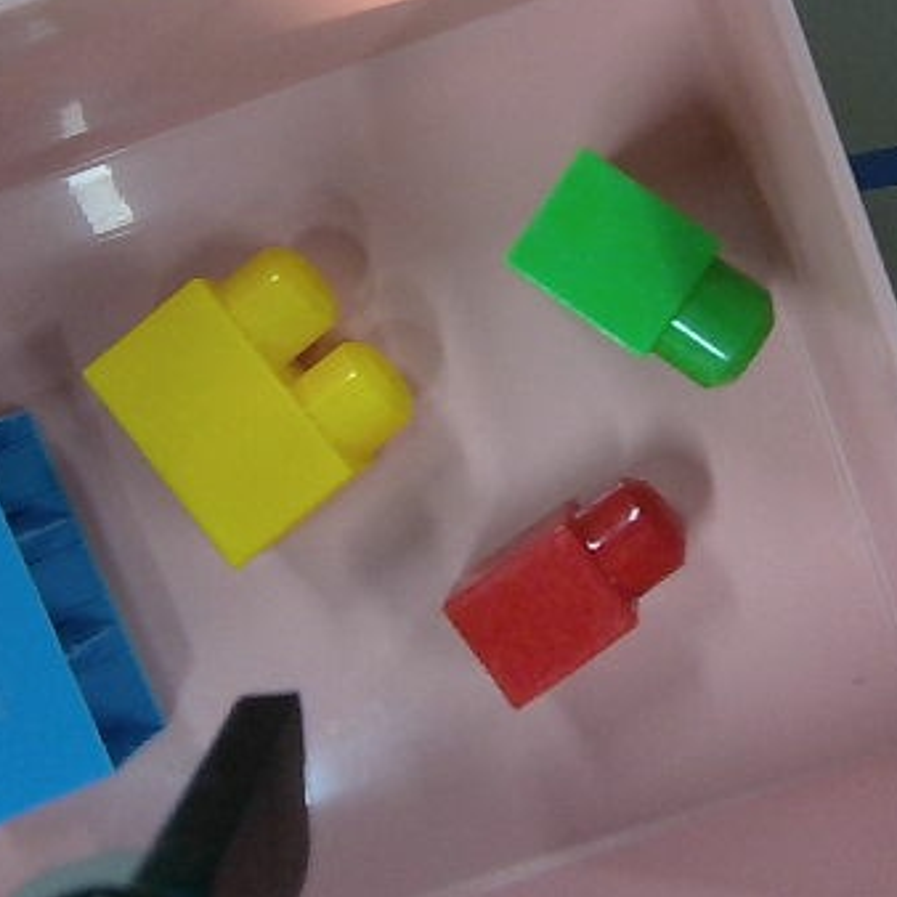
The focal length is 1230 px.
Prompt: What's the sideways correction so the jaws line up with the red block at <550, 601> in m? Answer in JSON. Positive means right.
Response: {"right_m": -0.02}

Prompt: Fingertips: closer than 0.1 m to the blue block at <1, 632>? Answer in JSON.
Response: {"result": false}

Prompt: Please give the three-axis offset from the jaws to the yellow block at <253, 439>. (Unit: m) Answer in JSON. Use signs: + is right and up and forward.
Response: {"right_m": -0.09, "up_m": 0.00, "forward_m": 0.14}

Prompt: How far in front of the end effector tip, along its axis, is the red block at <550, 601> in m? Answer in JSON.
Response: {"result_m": 0.14}

